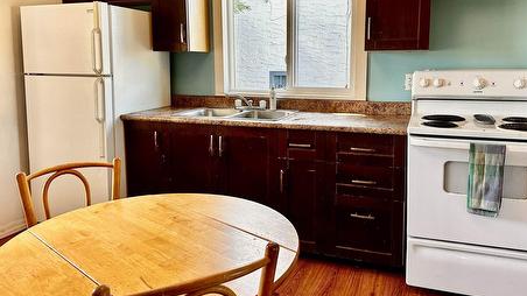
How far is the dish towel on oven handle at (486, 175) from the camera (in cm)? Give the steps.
Endpoints: (488, 143), (482, 215)
Physical span ≈ 35.4 cm
Span in pixels = √((488 - 482)² + (215 - 143)²) = 72 px
Focal length ≈ 390 px
Depth = focal length · physical span / span in pixels = 390 · 35.4 / 72 = 191.8 cm
